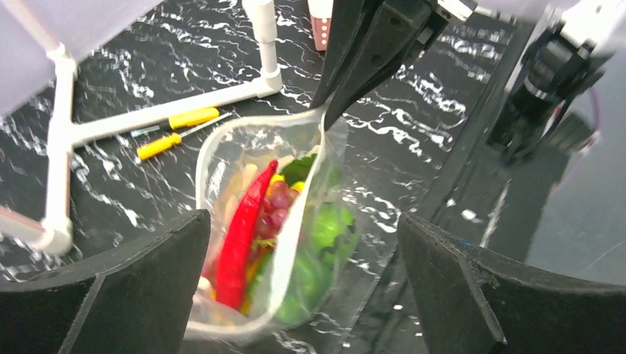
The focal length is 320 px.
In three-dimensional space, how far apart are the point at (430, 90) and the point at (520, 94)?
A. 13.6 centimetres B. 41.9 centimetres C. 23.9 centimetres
A
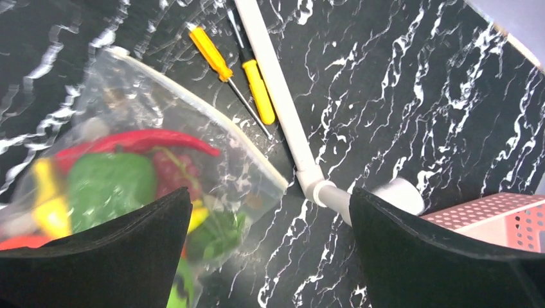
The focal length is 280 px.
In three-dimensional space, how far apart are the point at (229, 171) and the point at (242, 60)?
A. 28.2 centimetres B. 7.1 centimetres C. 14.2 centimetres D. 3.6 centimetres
C
